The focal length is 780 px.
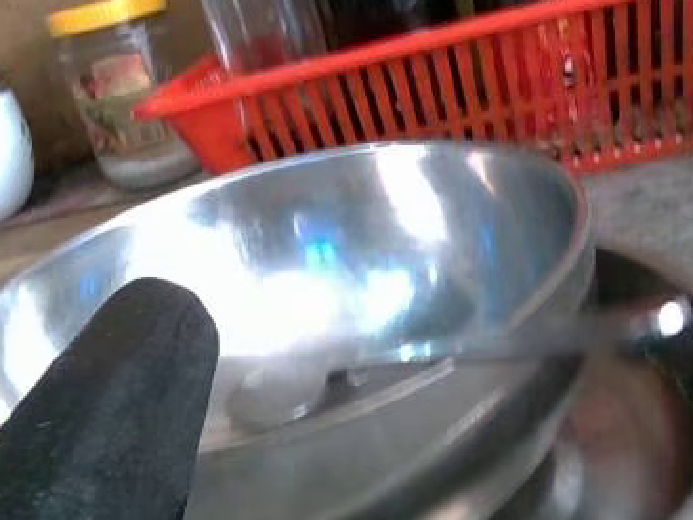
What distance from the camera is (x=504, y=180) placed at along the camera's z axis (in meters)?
0.199

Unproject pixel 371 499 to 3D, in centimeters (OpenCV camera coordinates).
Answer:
(0.4, 3.7, 12.2)

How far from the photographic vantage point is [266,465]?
116mm

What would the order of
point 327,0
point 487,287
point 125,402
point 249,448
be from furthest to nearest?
point 327,0 → point 487,287 → point 249,448 → point 125,402

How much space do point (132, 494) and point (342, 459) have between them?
0.053 meters

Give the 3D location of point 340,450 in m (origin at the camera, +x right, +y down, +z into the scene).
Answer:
(-0.001, 0.028, 0.117)

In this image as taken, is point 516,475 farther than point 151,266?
No

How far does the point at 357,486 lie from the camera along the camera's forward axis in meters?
0.120

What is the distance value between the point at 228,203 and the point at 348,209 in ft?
0.117

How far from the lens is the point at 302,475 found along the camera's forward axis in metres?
0.118

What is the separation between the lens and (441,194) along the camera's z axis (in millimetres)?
214

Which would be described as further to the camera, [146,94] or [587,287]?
[146,94]

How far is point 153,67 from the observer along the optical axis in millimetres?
478

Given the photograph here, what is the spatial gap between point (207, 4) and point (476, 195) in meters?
0.196

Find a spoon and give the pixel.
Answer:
(424, 360)

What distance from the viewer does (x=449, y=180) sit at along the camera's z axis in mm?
213

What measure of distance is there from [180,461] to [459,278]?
0.136 metres

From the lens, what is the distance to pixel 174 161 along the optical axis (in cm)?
50.0
